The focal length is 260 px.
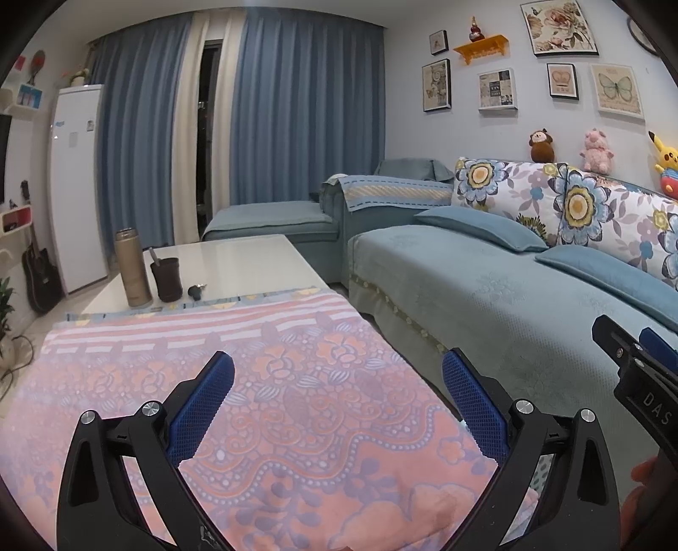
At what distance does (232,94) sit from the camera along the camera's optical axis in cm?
172.9

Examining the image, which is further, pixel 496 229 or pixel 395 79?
pixel 395 79

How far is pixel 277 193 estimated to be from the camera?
2.217 metres

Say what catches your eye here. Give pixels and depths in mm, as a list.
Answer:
- pink patterned cloth (276,382): 321 mm
- tall flask (132,268): 459 mm
- dark cup (168,279): 515 mm

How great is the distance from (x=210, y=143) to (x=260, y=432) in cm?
238.2

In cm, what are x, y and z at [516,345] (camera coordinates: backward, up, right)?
(-46.3, -14.3, 39.0)

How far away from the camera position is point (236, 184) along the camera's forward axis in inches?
81.17

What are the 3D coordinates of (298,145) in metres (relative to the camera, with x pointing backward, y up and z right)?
(-2.115, 1.211, -0.365)

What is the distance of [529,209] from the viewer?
0.869 metres

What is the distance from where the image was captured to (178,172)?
1.788 m

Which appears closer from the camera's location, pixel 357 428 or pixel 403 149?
pixel 357 428

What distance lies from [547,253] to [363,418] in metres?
0.828

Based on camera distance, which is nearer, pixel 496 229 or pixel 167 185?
pixel 496 229

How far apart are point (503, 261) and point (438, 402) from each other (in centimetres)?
61.8

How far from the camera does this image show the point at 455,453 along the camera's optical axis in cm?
21.0

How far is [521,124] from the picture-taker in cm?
103.0

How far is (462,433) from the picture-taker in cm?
23.3

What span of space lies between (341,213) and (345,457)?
1.187 m
